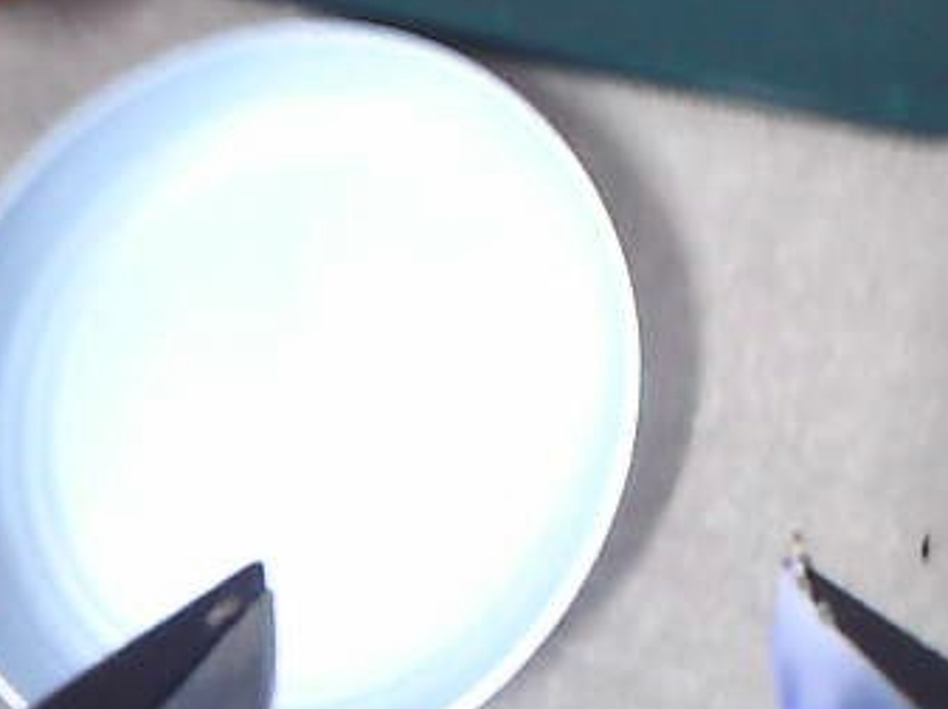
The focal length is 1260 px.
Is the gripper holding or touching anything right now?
The gripper's fingers are open and don't appear to be holding anything.

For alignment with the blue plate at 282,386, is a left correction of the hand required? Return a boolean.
true

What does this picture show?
It shows a close view from above of a pale round dish on a light grey surface, with two open gripper fingers at the bottom.

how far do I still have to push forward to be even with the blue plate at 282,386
8.5 inches

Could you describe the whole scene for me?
A round, shallow white or pale blue dish, brightly overexposed in the middle, sits on a light grey fabric-like surface. Two pointed gripper fingers reach in from the bottom edge, one over the dish and the other to its right. A dark teal object or surface runs along the top right.

